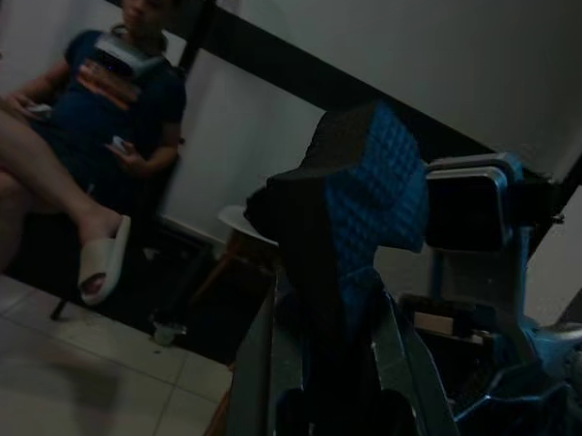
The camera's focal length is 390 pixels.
The surface at (298, 340) is at a depth of 0.070 meters.
The distance from the camera to the surface at (402, 129) is 0.082 meters.
The difference in camera distance, the surface at (1, 177) minus the surface at (384, 388), is 0.828 meters.
Taking depth into account, the surface at (298, 340) and the surface at (7, 205) are 1.057 meters apart.
The distance separating the surface at (1, 177) and the surface at (402, 129) is roughly 1.063 meters.
